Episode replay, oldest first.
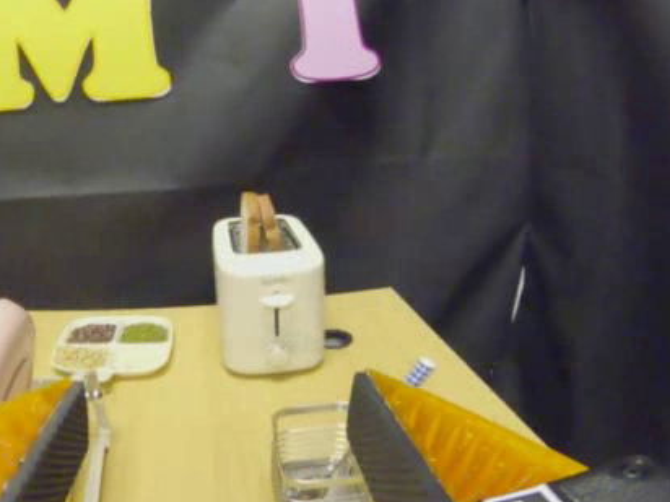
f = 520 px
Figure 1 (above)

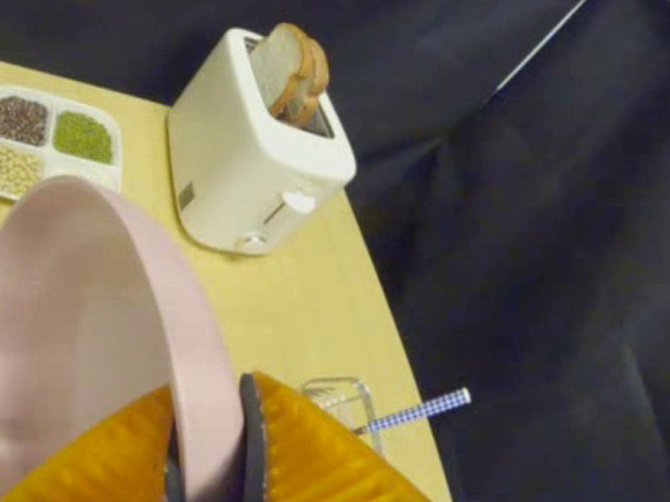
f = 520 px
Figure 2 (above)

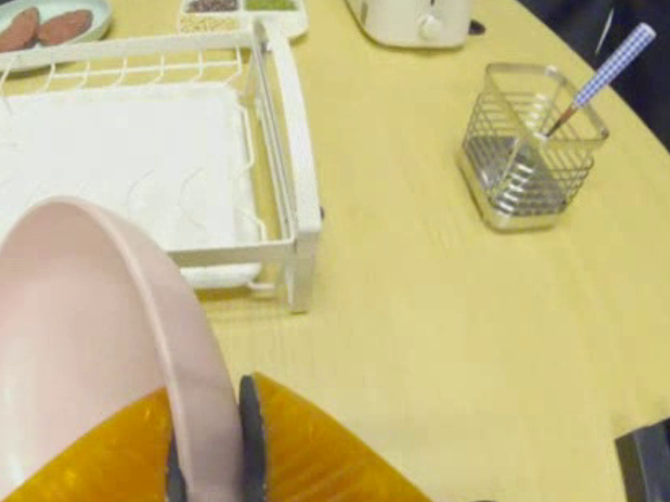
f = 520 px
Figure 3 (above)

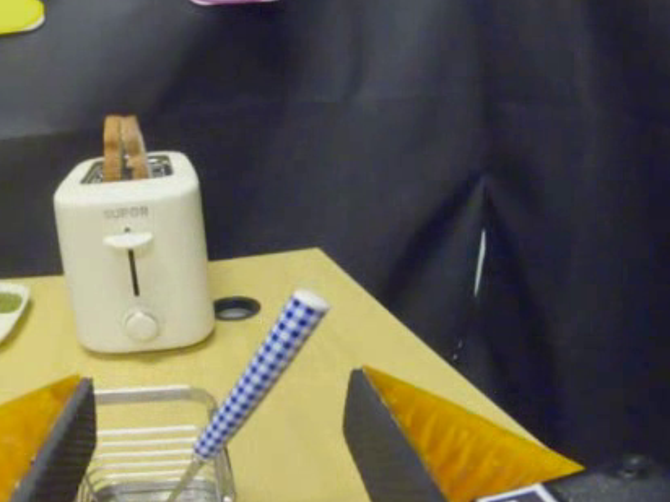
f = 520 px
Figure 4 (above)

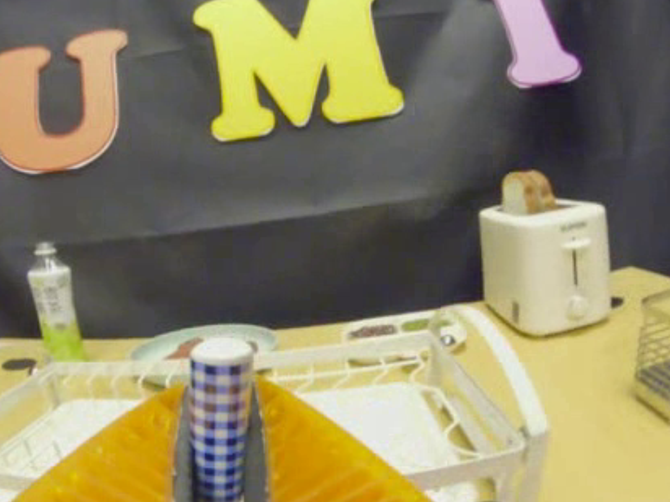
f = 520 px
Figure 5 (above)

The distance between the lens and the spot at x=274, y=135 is 89.5 centimetres.
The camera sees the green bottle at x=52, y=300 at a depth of 60.1 centimetres.
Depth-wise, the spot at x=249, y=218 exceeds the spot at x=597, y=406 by 49.3 centimetres.
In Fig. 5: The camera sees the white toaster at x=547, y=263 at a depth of 61.1 centimetres.
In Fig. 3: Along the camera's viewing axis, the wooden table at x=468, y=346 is 32.5 centimetres out.
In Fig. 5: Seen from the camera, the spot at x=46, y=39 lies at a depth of 83.4 centimetres.
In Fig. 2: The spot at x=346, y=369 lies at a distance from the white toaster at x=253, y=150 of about 29.9 centimetres.
